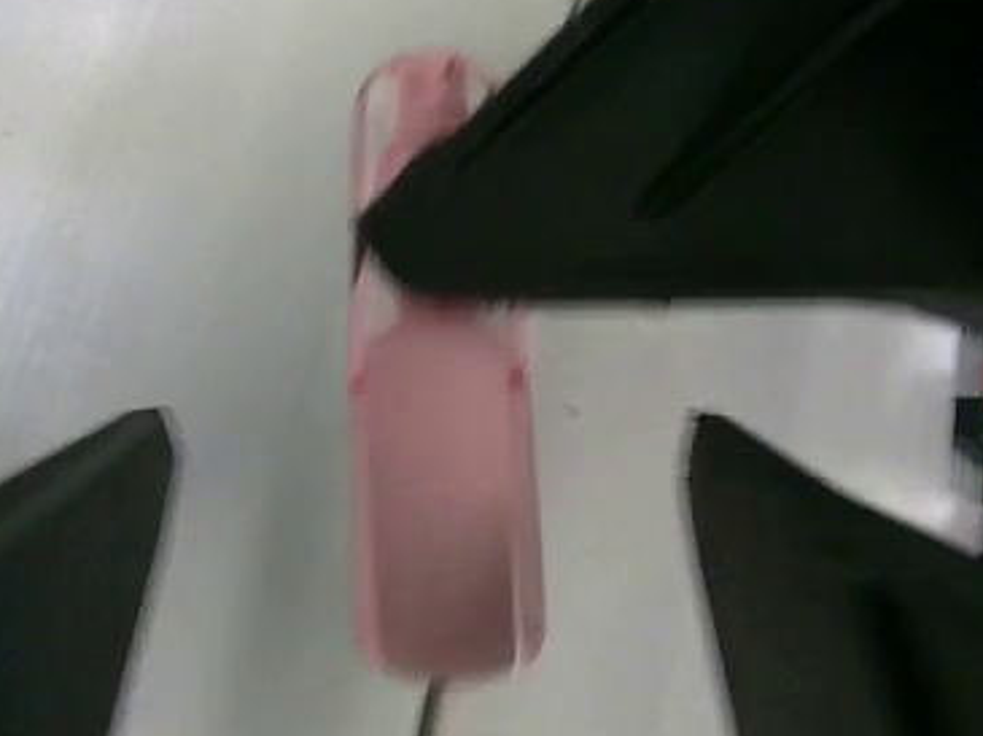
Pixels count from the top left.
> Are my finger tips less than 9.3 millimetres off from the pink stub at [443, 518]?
nope
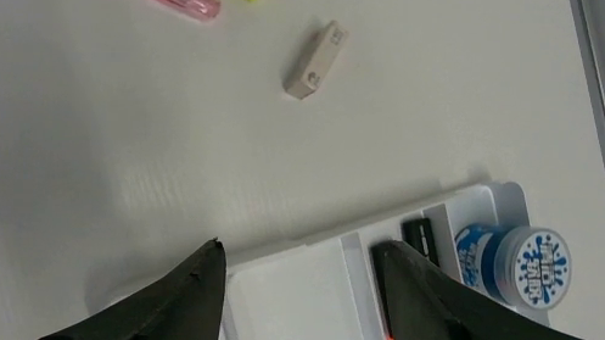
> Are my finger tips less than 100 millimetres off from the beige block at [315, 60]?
nope
